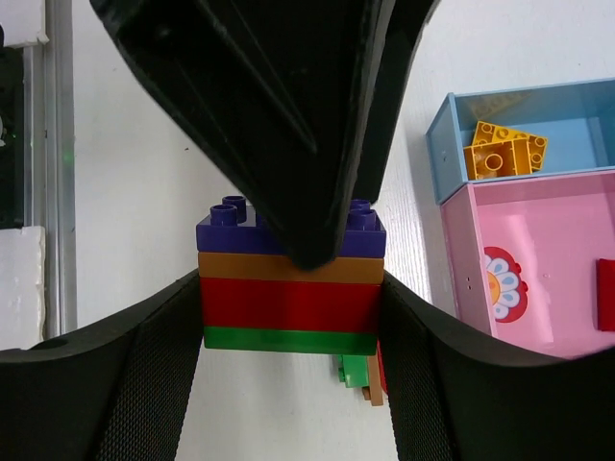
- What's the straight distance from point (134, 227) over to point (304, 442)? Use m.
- 0.259 m
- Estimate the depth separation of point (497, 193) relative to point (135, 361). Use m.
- 0.230 m
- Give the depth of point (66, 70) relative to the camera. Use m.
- 0.404 m
